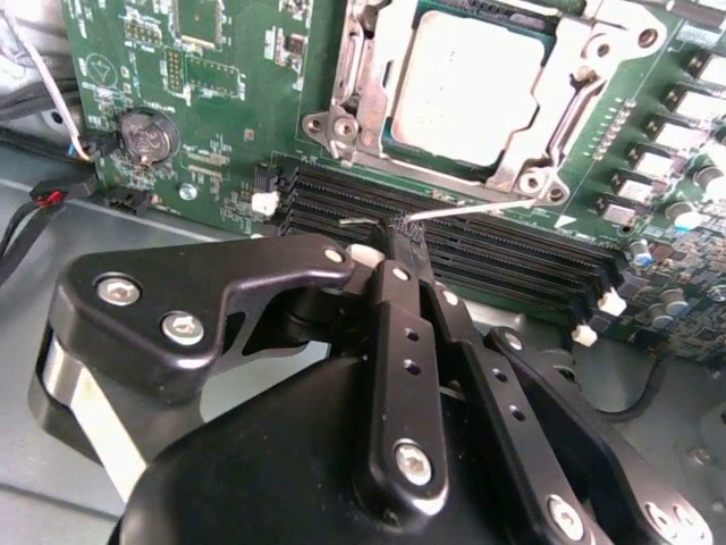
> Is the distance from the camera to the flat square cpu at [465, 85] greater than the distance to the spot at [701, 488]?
No
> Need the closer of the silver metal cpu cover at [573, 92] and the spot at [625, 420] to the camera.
silver metal cpu cover at [573, 92]
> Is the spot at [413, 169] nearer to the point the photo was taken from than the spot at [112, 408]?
No
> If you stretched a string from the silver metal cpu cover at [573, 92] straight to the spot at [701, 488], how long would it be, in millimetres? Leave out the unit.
150
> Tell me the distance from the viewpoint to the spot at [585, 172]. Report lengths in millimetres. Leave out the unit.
161
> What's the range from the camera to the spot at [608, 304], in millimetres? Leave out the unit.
173
